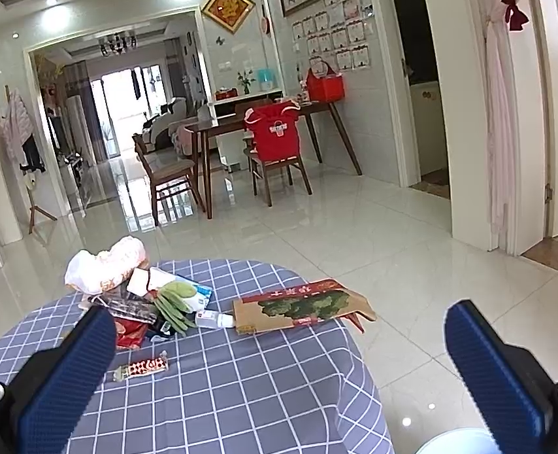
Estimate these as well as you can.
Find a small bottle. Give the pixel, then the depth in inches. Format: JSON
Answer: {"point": [213, 318], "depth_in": 22}
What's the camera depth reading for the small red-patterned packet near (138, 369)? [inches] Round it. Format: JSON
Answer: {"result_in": 19}
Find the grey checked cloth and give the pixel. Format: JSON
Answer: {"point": [209, 410]}
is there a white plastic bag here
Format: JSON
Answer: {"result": true}
